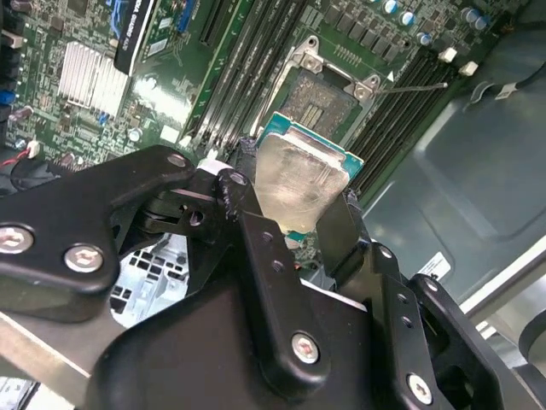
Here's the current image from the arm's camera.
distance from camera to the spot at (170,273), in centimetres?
Estimated at 34.9 cm.
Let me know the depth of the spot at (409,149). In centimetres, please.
28.7 cm, roughly.
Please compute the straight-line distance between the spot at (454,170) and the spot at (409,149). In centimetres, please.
About 5.6 cm apart.
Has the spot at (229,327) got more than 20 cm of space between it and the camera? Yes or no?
no
